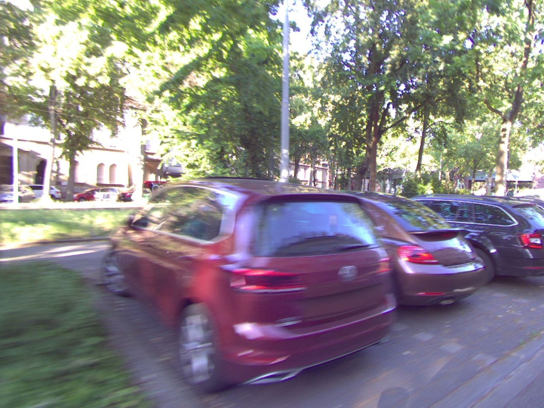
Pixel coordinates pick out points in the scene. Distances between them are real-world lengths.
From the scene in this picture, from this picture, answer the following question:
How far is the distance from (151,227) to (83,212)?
815cm

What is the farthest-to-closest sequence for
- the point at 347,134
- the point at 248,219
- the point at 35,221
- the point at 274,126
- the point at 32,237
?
1. the point at 347,134
2. the point at 274,126
3. the point at 35,221
4. the point at 32,237
5. the point at 248,219

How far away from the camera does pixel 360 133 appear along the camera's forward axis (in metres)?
17.7

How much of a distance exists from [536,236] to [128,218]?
5.91 m

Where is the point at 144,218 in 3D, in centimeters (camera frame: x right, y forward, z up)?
(-148, 432, -16)

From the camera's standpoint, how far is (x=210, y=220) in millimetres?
2977

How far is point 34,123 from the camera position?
29.1m

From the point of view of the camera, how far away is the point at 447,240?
4293 mm

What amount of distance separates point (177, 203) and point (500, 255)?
5.09 m

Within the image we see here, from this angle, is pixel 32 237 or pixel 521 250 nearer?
pixel 521 250

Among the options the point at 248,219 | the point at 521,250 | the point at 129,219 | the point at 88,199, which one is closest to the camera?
the point at 248,219

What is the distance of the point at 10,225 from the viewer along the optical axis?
28.1 feet

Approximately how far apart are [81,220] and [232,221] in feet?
26.4

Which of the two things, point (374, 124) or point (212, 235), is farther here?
point (374, 124)

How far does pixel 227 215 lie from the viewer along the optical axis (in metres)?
2.80

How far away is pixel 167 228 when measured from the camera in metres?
3.54

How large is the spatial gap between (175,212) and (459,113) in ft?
52.2

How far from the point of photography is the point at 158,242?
3484 millimetres

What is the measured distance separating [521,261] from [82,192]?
36386 millimetres

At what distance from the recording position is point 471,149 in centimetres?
2837

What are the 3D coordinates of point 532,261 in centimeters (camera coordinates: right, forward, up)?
(399, 531, -84)

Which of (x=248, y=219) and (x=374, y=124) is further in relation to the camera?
(x=374, y=124)

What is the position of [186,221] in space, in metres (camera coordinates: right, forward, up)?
(-0.75, 3.27, -0.15)
